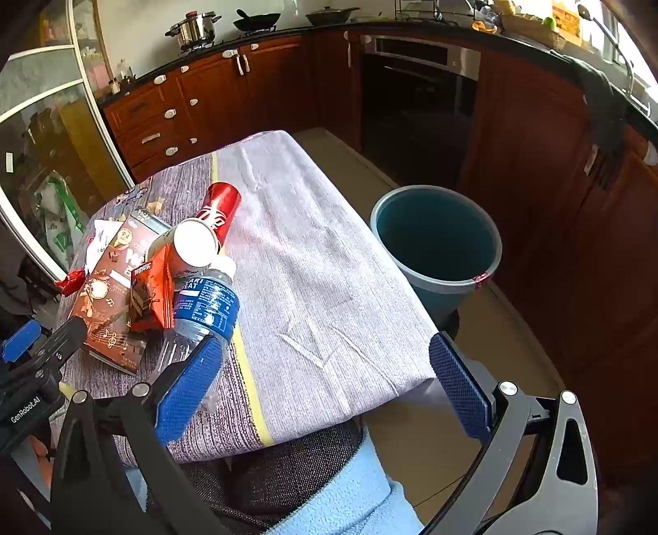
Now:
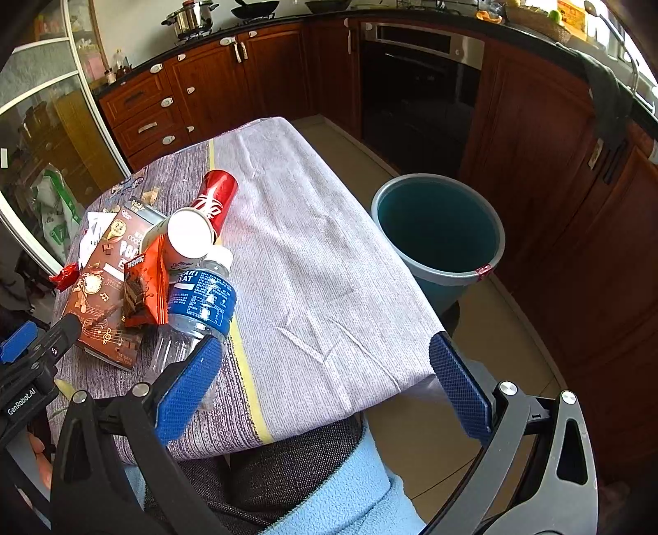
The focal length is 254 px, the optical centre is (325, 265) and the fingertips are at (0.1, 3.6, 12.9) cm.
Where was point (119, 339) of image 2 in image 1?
[124, 343]
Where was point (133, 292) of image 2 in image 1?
[140, 298]
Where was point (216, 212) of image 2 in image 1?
[220, 222]
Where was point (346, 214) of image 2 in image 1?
[345, 225]
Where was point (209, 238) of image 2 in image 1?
[213, 248]
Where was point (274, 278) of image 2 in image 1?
[276, 287]
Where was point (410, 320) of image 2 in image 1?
[407, 327]
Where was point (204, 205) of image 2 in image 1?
[208, 216]
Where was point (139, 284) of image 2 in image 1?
[146, 290]
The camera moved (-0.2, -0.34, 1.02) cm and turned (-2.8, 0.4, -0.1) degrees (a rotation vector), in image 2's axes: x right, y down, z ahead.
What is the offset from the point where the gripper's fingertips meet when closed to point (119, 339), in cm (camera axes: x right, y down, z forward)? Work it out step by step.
In image 1: (124, 343)
Lens distortion: too large to triangulate
Depth ≈ 19.9 cm
Right of the camera ≈ -22.2 cm
Down from the camera ≈ 7.9 cm
From the fingertips = (right, down, depth) - fingertips = (-22.2, 7.9, 19.9) - (0.1, 3.6, 12.9) = (-22.3, 4.3, 7.0) cm
Would closing now pinch that exact spot? no
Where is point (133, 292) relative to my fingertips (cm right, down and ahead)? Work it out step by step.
In image 1: (140, 298)
Lens distortion: too large to triangulate
Depth ≈ 17.7 cm
Right of the camera ≈ -17.0 cm
Down from the camera ≈ 2.4 cm
From the fingertips = (right, down, depth) - fingertips = (-17.0, 2.4, 17.7) - (0.1, 3.6, 12.9) = (-17.1, -1.2, 4.8) cm
Would closing now pinch that exact spot? no
